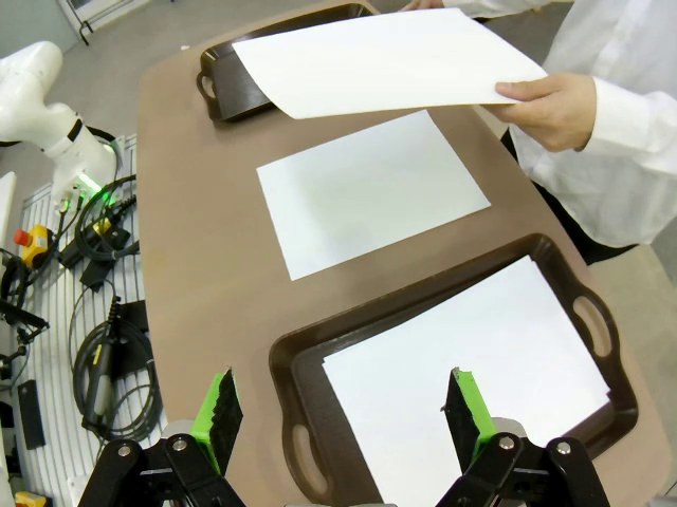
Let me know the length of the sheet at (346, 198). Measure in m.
Estimated 0.293 meters.
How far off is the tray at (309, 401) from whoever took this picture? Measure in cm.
That's 42.3 centimeters.
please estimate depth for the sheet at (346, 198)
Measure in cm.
Looks like 54.2 centimeters.
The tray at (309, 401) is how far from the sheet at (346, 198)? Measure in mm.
Best guess: 285 millimeters.
